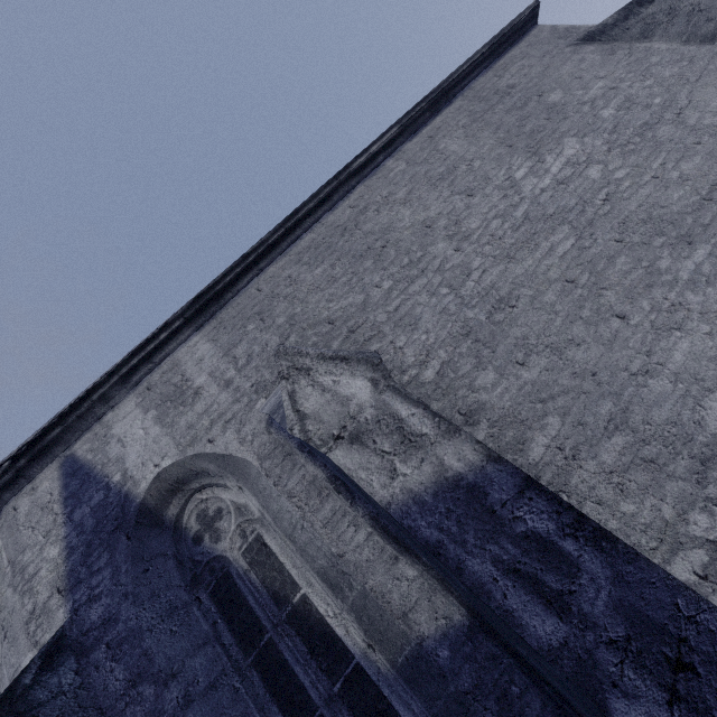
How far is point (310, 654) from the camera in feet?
8.34

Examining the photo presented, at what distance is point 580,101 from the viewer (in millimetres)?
4578

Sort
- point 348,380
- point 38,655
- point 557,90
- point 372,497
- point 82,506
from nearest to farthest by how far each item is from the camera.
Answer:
point 372,497
point 348,380
point 38,655
point 82,506
point 557,90

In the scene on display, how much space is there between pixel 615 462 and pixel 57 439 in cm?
501

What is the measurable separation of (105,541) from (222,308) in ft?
8.29

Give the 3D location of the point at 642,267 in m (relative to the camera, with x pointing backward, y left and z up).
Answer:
(-3.16, -2.50, 0.80)

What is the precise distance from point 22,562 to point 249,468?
219cm

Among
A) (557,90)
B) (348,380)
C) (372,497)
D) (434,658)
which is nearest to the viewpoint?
(372,497)

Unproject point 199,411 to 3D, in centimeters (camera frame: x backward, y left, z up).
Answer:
(-356, 157, -53)

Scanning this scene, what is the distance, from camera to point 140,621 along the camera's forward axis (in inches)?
106

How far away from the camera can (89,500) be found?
3.35m

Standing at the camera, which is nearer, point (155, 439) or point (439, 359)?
point (439, 359)

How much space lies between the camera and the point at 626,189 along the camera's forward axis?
365 centimetres

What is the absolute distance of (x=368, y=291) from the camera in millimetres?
3816

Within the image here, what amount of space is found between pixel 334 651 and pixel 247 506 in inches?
51.3

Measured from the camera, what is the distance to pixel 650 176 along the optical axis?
367cm

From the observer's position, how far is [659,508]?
7.43ft

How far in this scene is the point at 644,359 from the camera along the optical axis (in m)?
2.75

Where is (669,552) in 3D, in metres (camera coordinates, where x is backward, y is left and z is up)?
(-2.14, -1.86, -1.16)

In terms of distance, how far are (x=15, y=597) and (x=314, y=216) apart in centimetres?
481

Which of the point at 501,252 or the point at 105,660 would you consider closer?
the point at 105,660

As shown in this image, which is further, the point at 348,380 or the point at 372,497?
the point at 348,380

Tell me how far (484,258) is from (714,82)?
3.60 m
